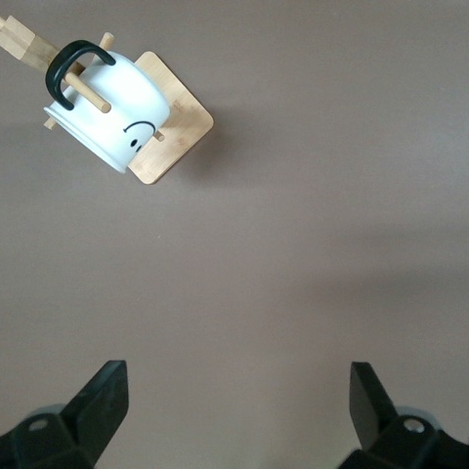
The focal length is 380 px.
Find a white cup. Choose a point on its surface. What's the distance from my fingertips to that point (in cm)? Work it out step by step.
Where the fingertips would meet: at (239, 381), depth ≈ 16.4 cm
White cup: at (115, 136), depth ≈ 35.9 cm
Forward = object depth − fingertip depth = 35.9 − 16.4 = 19.5 cm
Right of the fingertips ≈ -13.0 cm
Down from the fingertips ≈ -16.0 cm
Total distance = √(forward² + right² + down²) = √(19.5² + (-13.0)² + (-16.0)²) = 28.4 cm
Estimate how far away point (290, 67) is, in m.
0.62
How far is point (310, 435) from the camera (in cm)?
69.6
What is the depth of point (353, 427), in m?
0.69
